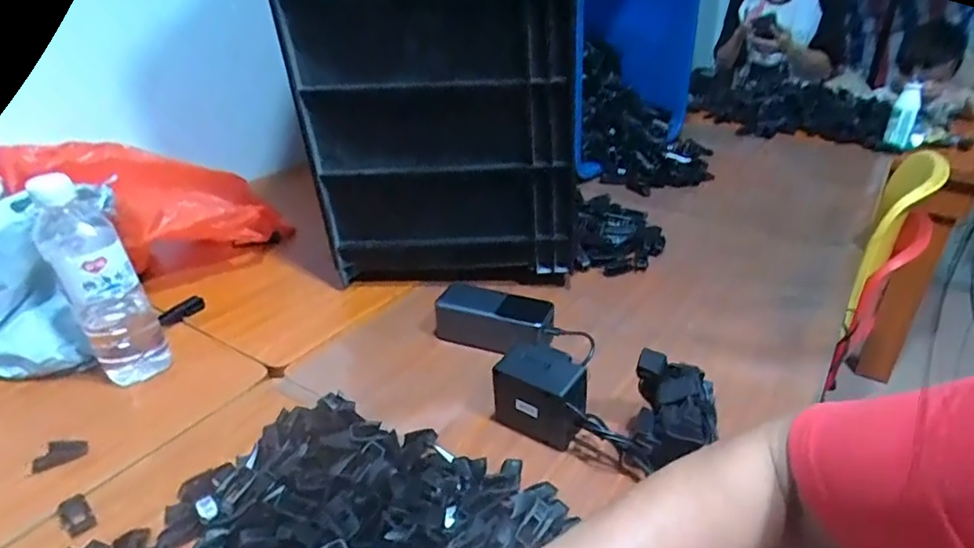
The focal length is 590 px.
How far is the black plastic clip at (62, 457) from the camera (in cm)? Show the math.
Opposite edges: (31, 465), (88, 444)
Actual size: about 5.4 cm
Size in the image = sqrt((88 - 31)^2 + (465 - 444)^2) = 61 px
Depth = focal length * actual size / size in the image = 590 * 5.4 / 61 = 52.2 cm
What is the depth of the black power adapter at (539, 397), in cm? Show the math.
Opposite edges: (541, 342), (541, 442)
Actual size: about 9.3 cm
Size in the image = 442 - 342 = 100 px
Depth = focal length * actual size / size in the image = 590 * 9.3 / 100 = 54.9 cm
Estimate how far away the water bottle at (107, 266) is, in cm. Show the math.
Opposite edges: (44, 174), (147, 380)
Actual size: about 22.4 cm
Size in the image = sqrt((147 - 44)^2 + (380 - 174)^2) = 230 px
Depth = focal length * actual size / size in the image = 590 * 22.4 / 230 = 57.5 cm
